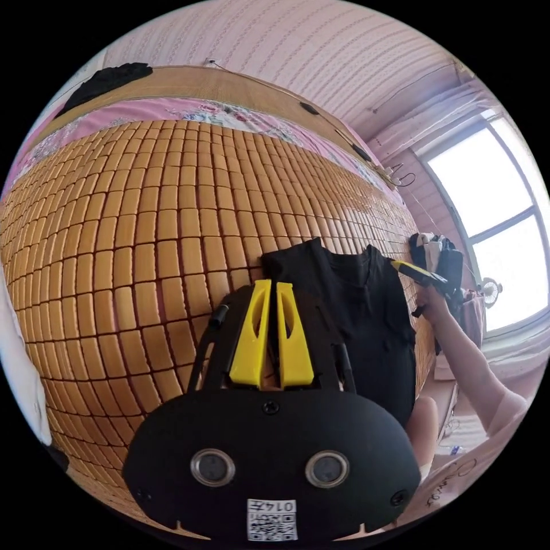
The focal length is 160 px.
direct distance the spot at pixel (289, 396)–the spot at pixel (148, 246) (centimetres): 19.2
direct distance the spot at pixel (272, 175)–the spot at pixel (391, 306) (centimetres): 42.0
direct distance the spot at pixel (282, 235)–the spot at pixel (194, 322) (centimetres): 17.4
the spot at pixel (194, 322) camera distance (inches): 5.9
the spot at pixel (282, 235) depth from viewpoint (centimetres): 24.3
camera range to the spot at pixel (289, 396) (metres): 0.049
